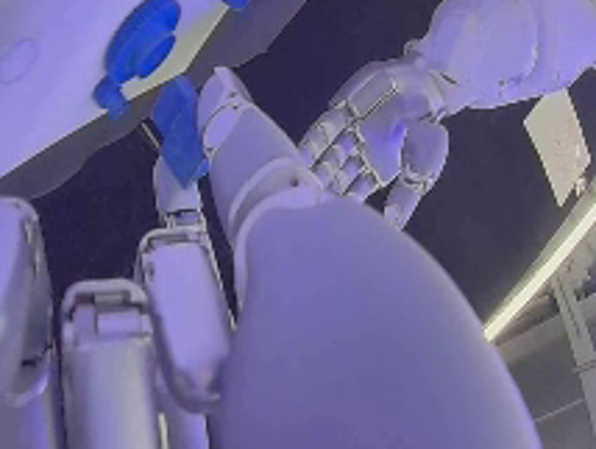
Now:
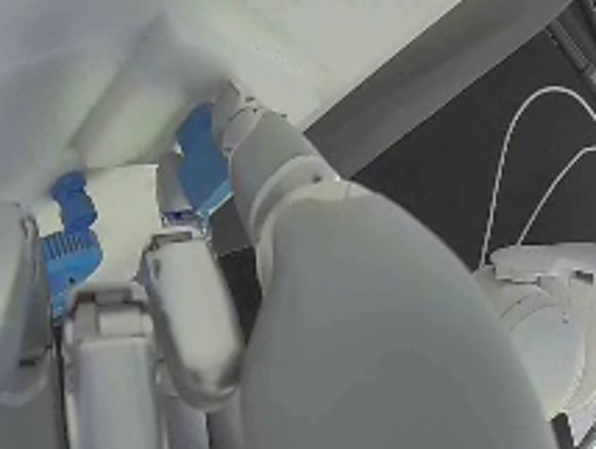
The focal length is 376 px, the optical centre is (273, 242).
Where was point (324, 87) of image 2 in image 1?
out of view
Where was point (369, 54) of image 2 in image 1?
out of view
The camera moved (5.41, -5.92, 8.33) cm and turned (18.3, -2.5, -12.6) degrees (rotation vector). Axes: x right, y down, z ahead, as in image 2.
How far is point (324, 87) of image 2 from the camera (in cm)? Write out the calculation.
Match in image 1: out of view, so can't triangulate
Depth ≈ 19.2 cm
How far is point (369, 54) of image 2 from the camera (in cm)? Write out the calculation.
Match in image 1: out of view, so can't triangulate
Depth ≈ 18.5 cm
